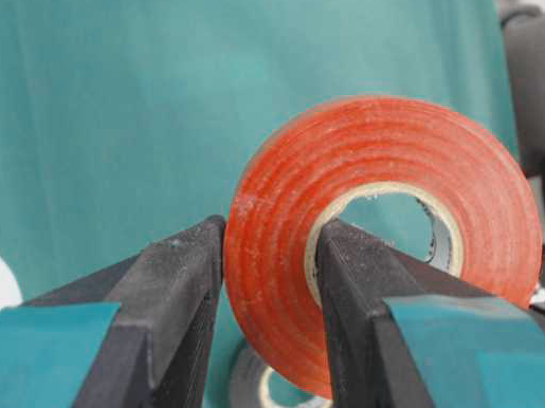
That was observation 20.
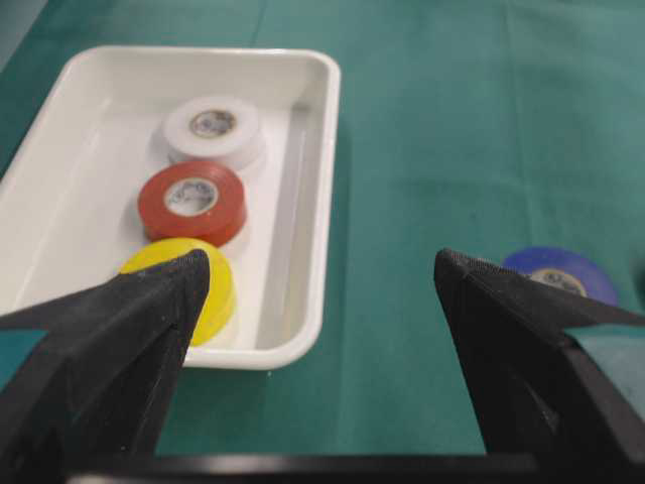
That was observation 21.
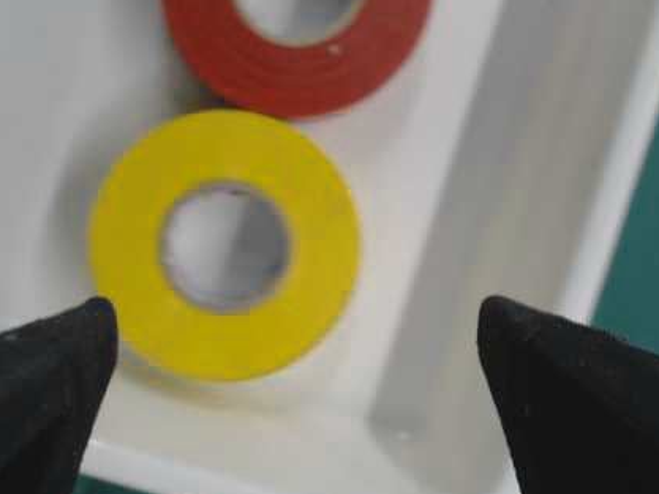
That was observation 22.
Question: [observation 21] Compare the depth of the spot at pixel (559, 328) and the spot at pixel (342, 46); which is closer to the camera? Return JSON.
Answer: {"result": "spot at pixel (559, 328)"}

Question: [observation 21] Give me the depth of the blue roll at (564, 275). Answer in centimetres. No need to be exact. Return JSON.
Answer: {"result_cm": 41}

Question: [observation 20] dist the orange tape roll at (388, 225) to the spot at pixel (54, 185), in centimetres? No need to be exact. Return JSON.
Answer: {"result_cm": 17}

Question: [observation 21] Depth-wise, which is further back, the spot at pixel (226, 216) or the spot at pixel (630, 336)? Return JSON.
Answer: {"result": "spot at pixel (226, 216)"}

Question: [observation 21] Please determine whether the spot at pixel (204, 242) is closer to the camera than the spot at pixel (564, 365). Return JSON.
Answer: {"result": false}

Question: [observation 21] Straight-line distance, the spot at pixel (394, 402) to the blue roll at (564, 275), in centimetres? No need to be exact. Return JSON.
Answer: {"result_cm": 14}

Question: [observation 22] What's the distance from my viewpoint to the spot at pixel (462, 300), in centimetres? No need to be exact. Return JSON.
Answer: {"result_cm": 30}

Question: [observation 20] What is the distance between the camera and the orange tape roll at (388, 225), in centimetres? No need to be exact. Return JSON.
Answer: {"result_cm": 35}

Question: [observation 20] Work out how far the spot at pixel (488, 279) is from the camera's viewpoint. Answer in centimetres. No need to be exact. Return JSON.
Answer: {"result_cm": 14}

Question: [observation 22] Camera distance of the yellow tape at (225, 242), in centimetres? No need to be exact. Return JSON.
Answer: {"result_cm": 29}

